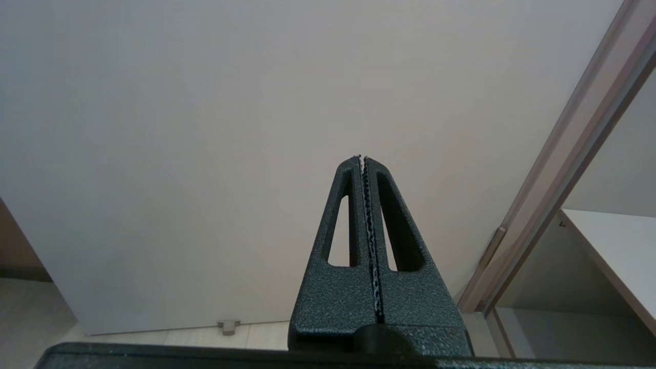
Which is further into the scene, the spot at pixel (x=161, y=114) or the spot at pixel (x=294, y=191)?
the spot at pixel (x=294, y=191)
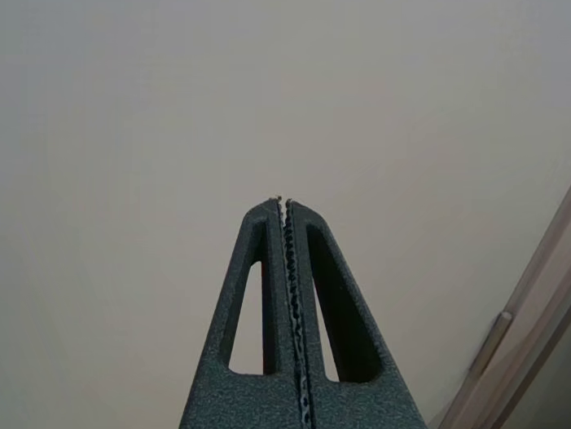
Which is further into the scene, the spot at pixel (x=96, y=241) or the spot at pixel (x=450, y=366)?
the spot at pixel (x=450, y=366)
